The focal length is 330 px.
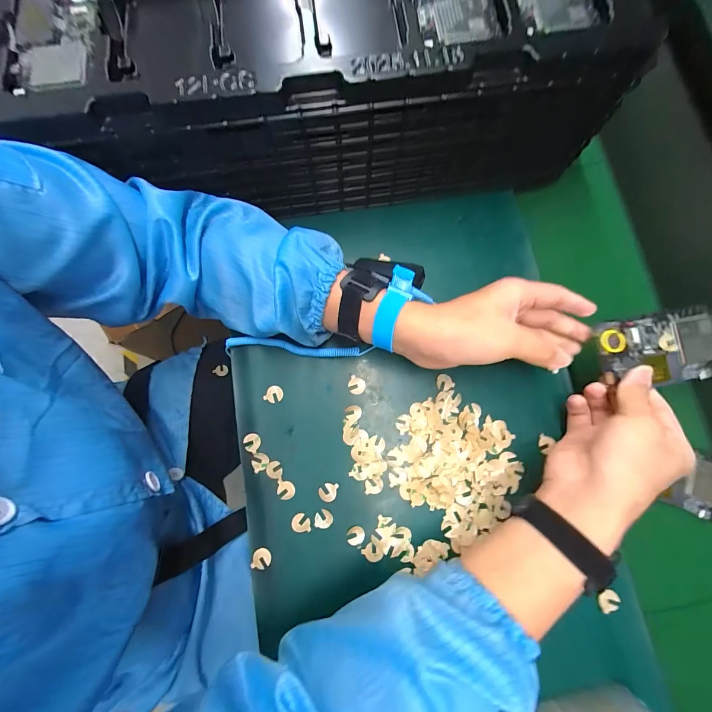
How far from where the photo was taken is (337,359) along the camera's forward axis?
1.175 ft

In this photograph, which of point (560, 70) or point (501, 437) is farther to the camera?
point (501, 437)

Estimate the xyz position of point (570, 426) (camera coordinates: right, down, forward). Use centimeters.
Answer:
(20.8, 6.8, 32.0)

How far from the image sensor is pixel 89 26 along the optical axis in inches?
10.11

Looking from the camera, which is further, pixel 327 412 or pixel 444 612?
pixel 327 412

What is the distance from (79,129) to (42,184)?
6.5 cm

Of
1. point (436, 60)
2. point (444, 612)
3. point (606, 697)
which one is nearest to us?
point (444, 612)

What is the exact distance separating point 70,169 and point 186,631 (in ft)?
1.63

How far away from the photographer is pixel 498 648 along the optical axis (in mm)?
203

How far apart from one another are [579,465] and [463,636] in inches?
5.86

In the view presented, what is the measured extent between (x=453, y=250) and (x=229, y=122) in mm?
265

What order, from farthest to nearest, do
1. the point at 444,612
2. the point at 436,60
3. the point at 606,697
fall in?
the point at 606,697
the point at 436,60
the point at 444,612

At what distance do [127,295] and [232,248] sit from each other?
0.10 meters

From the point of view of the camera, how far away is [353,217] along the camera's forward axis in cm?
39.7

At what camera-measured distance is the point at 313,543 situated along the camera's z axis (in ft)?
1.06

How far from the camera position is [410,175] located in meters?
0.35

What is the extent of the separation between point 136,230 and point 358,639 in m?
0.36

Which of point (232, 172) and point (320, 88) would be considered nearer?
point (320, 88)

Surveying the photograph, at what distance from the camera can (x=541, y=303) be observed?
0.959 feet

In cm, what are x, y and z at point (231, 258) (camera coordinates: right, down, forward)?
(-11.2, -8.8, 29.7)

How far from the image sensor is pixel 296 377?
35.5 centimetres

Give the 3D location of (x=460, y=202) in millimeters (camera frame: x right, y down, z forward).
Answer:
(121, -179, 384)

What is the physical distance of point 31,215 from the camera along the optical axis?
214 millimetres
